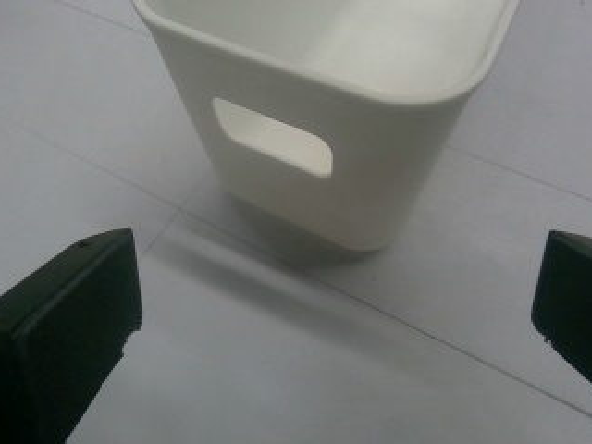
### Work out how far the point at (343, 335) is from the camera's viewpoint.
The depth is 15.9 cm.

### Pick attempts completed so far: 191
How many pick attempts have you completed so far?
I have completed 191 pick attempts so far.

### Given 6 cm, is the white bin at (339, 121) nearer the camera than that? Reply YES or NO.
NO

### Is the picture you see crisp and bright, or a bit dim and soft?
It is a bit dim and soft.

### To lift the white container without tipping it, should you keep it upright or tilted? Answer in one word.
Upright

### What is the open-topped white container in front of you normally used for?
Holding or storing things

